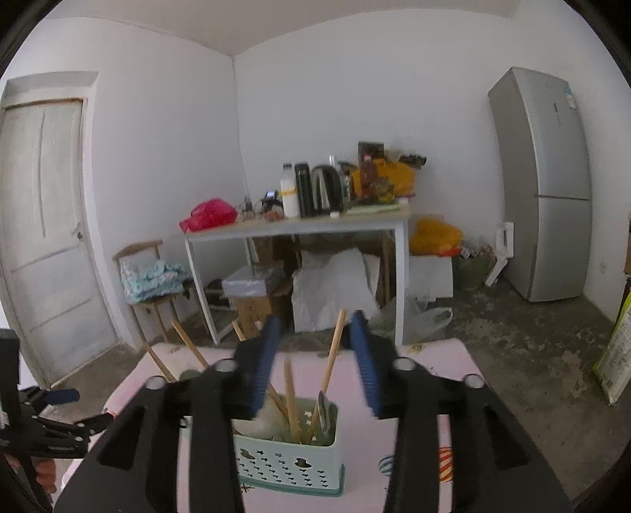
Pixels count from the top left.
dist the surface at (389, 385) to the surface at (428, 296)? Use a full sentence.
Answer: Going straight from the surface at (389, 385) to the surface at (428, 296) covers 1.59m.
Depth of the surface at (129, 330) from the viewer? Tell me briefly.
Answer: The surface at (129, 330) lies at roughly 1.27m from the camera.
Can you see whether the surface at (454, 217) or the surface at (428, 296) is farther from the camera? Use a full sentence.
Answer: Between the surface at (454, 217) and the surface at (428, 296), the greater distance from the camera belongs to the surface at (454, 217).
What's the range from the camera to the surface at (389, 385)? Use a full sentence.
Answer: The surface at (389, 385) has a depth from the camera of 0.07m.
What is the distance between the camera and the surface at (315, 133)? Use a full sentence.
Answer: From where the picture was taken, the surface at (315, 133) is about 2.02m away.
